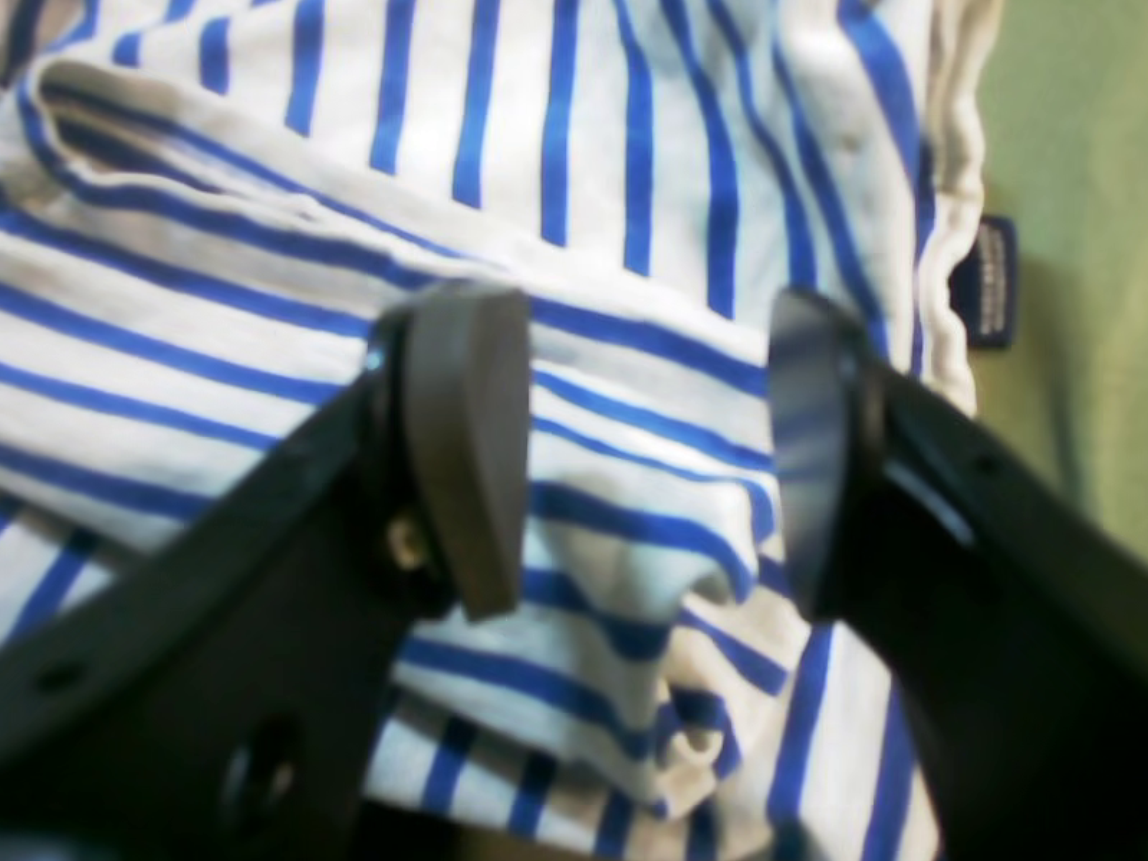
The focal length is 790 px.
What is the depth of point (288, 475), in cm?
7.9
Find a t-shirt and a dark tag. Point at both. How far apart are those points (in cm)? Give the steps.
T-shirt: pixel (157, 246), depth ≈ 16.9 cm
Dark tag: pixel (989, 281), depth ≈ 18.5 cm
Difference across the image ≈ 18.6 cm
Depth difference = 18.5 - 16.9 = 1.6 cm
Distance = sqrt(difference across the image^2 + depth difference^2) = sqrt(18.6^2 + 1.6^2) = 18.7 cm
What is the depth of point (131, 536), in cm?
15.6
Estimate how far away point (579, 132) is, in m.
0.175
